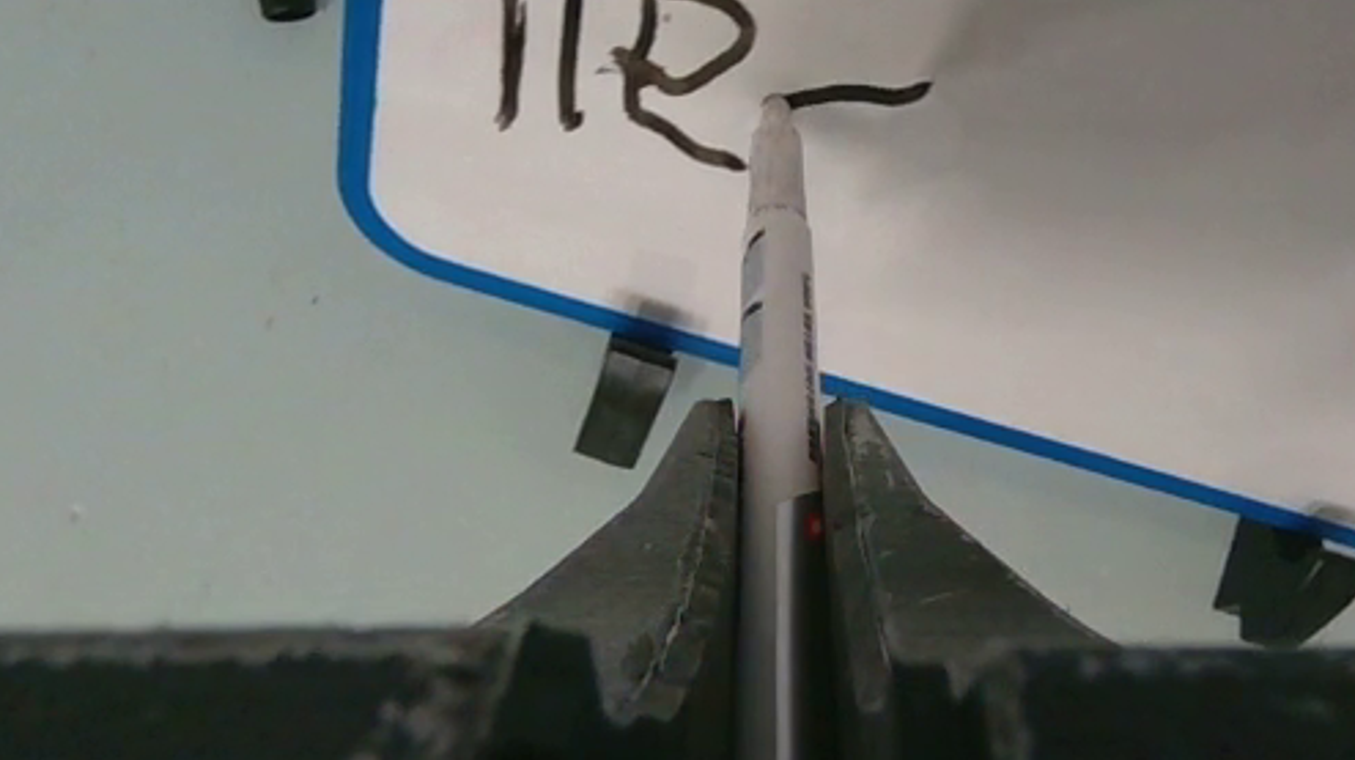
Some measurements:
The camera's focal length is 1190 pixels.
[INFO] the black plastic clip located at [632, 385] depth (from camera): 23.1 centimeters
